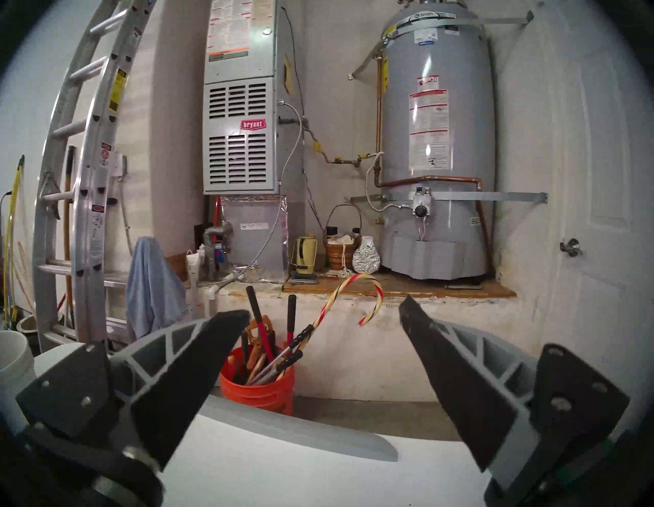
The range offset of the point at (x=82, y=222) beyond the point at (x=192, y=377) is 71.2 centimetres.
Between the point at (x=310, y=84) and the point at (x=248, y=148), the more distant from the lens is the point at (x=310, y=84).
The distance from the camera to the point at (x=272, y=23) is 96.6 centimetres.
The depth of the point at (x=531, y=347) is 95.3 centimetres.
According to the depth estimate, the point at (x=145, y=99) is 104.6 centimetres from the camera.
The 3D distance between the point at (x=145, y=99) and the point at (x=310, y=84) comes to 110.5 centimetres.
